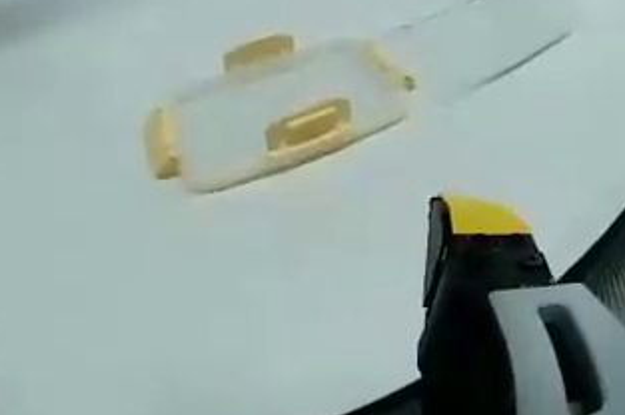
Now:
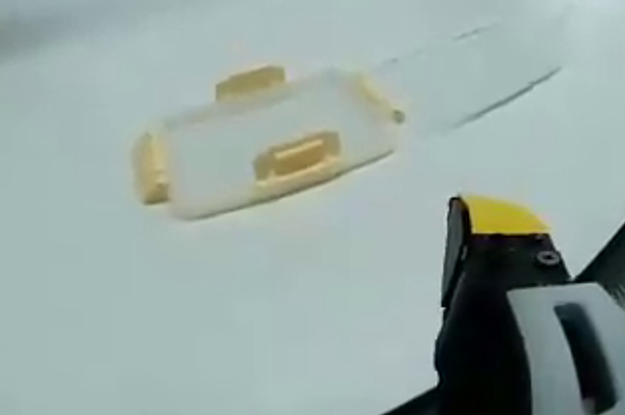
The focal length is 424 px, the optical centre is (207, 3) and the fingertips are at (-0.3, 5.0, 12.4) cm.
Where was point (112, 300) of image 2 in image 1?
[126, 279]
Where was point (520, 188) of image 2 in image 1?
[529, 159]
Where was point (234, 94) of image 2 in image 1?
[243, 64]
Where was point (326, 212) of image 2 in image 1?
[339, 181]
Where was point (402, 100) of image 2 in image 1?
[412, 67]
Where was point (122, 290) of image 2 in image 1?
[136, 268]
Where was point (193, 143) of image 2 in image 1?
[203, 116]
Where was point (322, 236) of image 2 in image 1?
[336, 206]
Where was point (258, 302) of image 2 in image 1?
[273, 275]
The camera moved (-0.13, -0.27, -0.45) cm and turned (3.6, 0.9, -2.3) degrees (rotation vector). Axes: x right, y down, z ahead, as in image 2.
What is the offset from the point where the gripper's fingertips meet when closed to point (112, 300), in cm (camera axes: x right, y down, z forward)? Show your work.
Match in image 1: (126, 279)
Lens distortion: too large to triangulate
Depth by eye ≈ 19.4 cm
Right of the camera ≈ -5.4 cm
Down from the camera ≈ 16.9 cm
Offset = (right, down, depth) - fingertips = (-5.4, 16.9, 19.4) - (-0.3, 5.0, 12.4) = (-5.1, 11.9, 7.0) cm
Would the fingertips close on that exact spot? no
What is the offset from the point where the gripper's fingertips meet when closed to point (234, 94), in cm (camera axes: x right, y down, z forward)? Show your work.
Match in image 1: (243, 64)
Lens distortion: small
With the camera's turn undone = (243, 64) rotated by (-3.6, -0.9, 2.3) degrees = (234, 93)
Shift in y = 93 - 94 = -1 px, too small to triangulate
Depth by eye ≈ 34.3 cm
Right of the camera ≈ 2.3 cm
Down from the camera ≈ 7.5 cm
Offset = (right, down, depth) - fingertips = (2.3, 7.5, 34.3) - (-0.3, 5.0, 12.4) = (2.6, 2.5, 21.9) cm
Would the fingertips close on that exact spot? no
